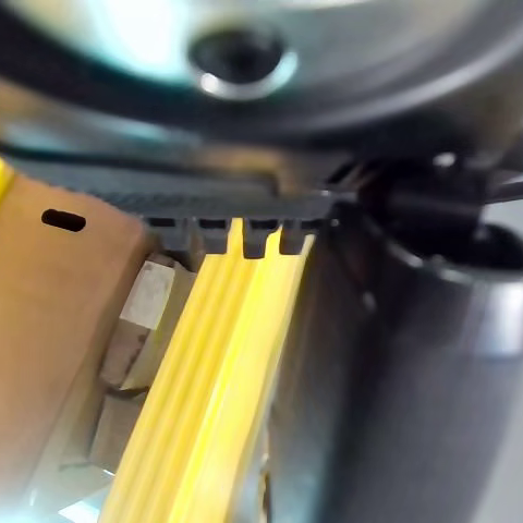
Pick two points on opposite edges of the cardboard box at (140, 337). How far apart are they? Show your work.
Physical span: about 18.9 cm
Endpoints: (118, 390), (173, 260)
Apparent span = sqrt((173 - 118)^2 + (390 - 260)^2) = 141 px
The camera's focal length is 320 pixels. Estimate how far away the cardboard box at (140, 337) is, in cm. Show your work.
Distance from the camera = focal length * physical span / apparent span = 320 * 18.9 / 141 = 42.9 cm
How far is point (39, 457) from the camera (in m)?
0.42
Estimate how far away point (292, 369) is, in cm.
6.8
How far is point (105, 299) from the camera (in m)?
0.46
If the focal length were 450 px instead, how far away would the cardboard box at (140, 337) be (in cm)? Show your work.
Distance from the camera = focal length * physical span / apparent span = 450 * 18.9 / 141 = 60.3 cm
